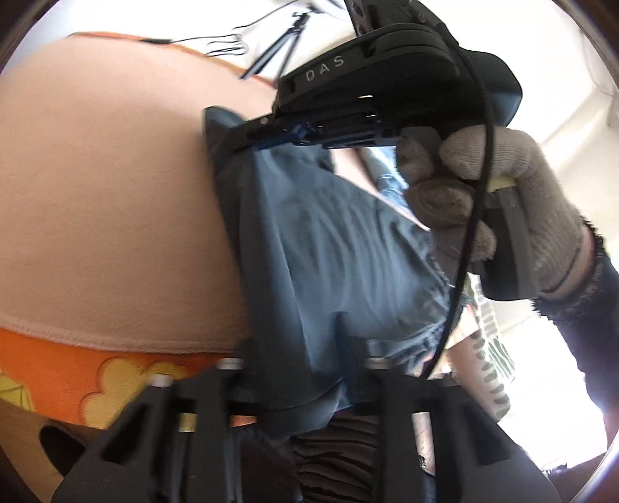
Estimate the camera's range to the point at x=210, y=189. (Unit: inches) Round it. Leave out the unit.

7

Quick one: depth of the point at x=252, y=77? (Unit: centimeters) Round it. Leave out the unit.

38

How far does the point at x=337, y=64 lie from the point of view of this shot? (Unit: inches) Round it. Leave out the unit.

3

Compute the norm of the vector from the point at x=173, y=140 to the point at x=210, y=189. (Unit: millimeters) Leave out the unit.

65

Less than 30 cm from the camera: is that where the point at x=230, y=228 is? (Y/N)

Y

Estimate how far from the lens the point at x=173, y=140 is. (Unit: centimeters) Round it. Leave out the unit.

17

